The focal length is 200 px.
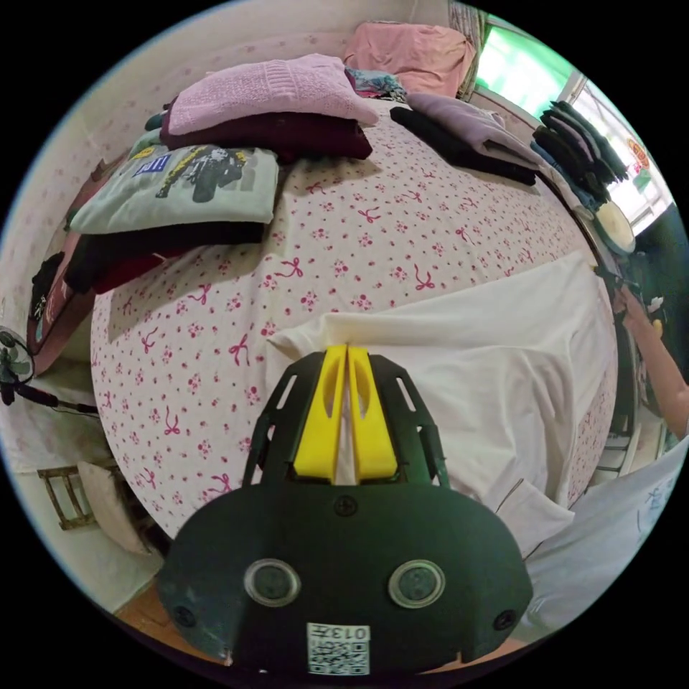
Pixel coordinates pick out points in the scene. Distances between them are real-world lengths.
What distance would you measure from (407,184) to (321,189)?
124 millimetres

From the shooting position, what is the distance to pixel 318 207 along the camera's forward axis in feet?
0.68

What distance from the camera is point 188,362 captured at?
0.531 ft

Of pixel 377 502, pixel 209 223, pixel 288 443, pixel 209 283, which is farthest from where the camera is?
pixel 209 283

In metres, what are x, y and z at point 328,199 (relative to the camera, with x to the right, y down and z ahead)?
(-0.023, -0.184, 0.210)

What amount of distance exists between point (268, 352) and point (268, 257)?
0.315 feet

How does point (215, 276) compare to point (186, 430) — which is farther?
point (215, 276)

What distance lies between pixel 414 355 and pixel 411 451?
0.391 ft

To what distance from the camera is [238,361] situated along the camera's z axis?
0.17 metres

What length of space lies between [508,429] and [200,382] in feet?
1.00

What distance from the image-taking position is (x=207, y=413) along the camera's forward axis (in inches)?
6.08

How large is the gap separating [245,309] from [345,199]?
178 mm

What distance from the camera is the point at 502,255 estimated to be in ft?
0.70

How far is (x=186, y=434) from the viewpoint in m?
0.15

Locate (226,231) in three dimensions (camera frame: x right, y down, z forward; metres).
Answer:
(-0.114, -0.111, 0.153)

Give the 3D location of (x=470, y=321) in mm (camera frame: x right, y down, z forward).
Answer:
(129, -27, 186)

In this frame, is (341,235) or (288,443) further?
(341,235)

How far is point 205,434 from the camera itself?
5.91 inches

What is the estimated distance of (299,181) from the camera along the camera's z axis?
0.693ft

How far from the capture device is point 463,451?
15.2 cm

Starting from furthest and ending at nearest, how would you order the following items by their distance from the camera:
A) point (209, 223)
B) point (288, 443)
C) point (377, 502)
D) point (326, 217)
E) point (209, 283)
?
point (326, 217) > point (209, 283) > point (209, 223) > point (288, 443) > point (377, 502)

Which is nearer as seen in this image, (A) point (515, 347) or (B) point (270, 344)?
(B) point (270, 344)

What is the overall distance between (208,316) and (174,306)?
2.17 inches
